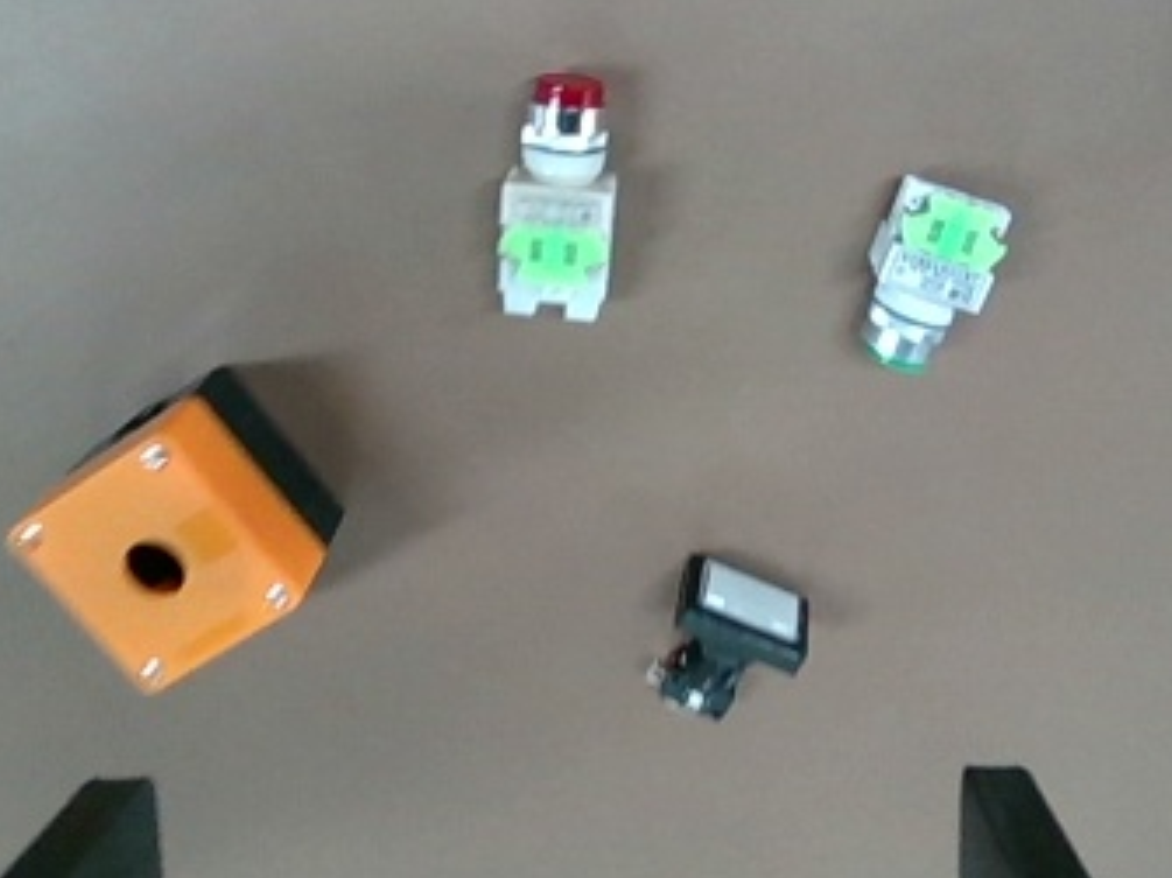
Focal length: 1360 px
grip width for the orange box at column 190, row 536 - 9.3 centimeters
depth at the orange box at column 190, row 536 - 45.8 centimeters
